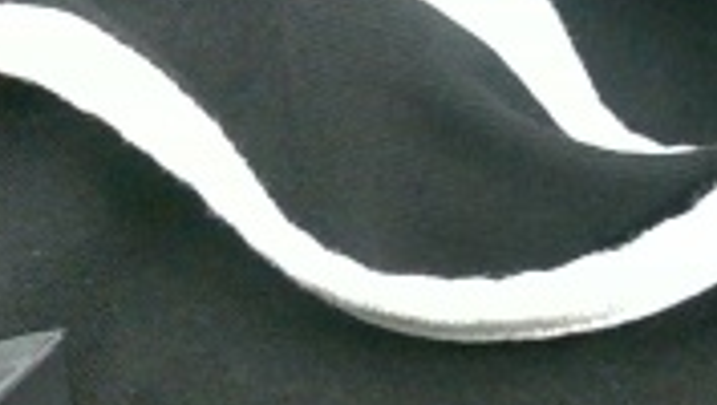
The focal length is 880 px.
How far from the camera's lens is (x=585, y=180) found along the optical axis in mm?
97

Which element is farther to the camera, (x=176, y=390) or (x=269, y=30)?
(x=269, y=30)

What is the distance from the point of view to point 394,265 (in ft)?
0.321

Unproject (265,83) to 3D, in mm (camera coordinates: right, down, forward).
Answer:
(-11, -14, 112)

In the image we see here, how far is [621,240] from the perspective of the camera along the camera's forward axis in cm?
9.4

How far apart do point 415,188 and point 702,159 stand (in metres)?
0.032

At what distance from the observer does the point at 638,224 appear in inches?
3.73

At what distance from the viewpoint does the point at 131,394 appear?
0.311 ft

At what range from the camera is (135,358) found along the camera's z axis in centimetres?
9.7

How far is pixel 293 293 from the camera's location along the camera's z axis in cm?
9.9

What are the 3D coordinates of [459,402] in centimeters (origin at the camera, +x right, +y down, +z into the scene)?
(1.1, 2.2, 9.2)

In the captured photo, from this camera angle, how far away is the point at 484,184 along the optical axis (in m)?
0.100

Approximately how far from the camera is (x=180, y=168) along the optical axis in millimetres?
98

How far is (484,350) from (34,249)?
5.2cm

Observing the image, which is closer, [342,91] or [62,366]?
[62,366]

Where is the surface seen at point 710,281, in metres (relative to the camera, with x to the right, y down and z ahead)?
(0.037, 0.008, 0.088)

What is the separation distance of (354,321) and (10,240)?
0.133ft

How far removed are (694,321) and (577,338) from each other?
1.3cm

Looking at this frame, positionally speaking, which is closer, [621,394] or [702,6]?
[621,394]

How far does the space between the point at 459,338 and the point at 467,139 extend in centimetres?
2.3
